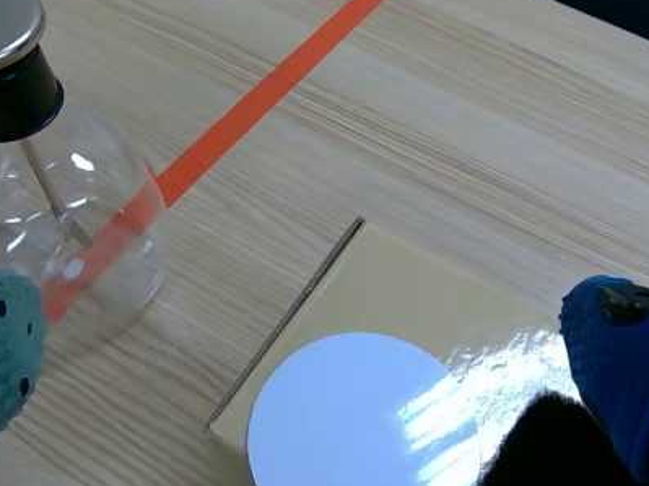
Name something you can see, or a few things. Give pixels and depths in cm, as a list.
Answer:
- white round paddle [361, 442]: 18.5 cm

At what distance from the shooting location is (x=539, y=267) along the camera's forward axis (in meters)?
0.354

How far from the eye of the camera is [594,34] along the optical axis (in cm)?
48.7

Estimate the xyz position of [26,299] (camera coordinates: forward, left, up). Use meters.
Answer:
(0.106, 0.049, -0.009)

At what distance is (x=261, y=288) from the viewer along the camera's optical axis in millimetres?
341

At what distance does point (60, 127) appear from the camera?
0.254m

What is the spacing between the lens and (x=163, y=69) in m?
0.443

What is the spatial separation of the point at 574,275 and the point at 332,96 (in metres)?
0.196

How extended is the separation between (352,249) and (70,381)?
0.167 m

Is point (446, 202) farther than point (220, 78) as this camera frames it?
No

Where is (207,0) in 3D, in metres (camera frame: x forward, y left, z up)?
(0.491, 0.087, 0.180)

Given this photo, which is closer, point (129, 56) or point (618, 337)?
point (618, 337)

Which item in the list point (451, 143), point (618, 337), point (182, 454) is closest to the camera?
point (618, 337)

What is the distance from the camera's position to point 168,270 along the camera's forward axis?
1.133ft

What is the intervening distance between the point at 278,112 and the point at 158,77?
0.285 feet

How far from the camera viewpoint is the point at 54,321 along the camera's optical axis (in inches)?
11.45

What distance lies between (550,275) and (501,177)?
75 millimetres

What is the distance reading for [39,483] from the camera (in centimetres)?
27.8
